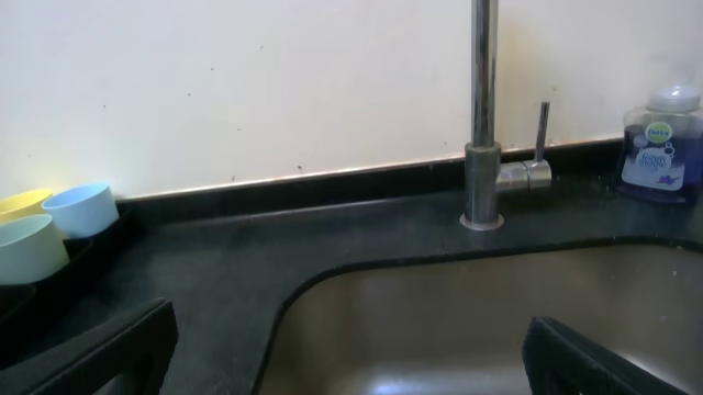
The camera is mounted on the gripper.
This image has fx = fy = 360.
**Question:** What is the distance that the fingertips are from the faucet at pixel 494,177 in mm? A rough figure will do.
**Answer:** 333

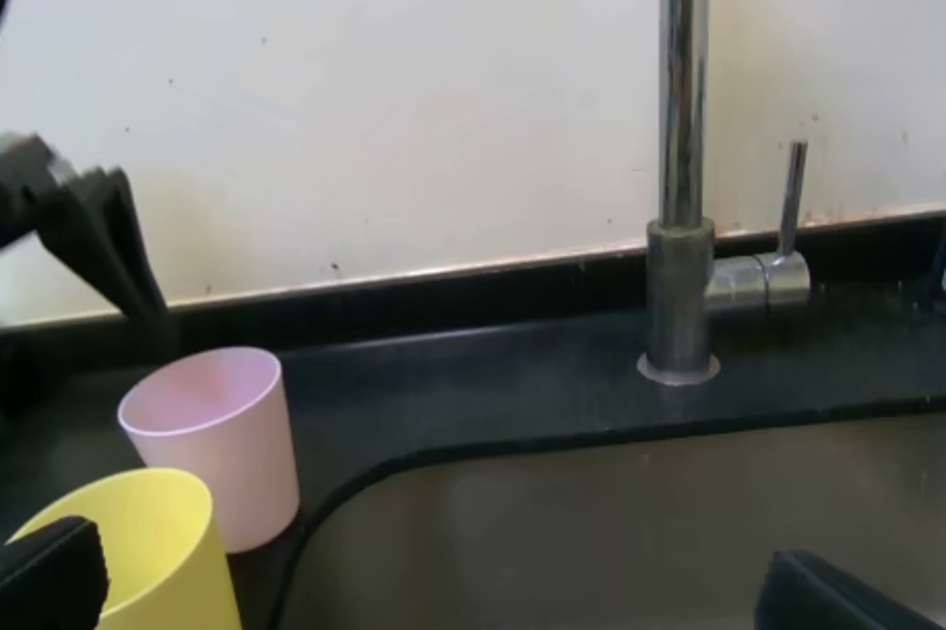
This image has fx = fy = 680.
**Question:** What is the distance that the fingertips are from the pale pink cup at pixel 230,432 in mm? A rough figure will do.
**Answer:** 230

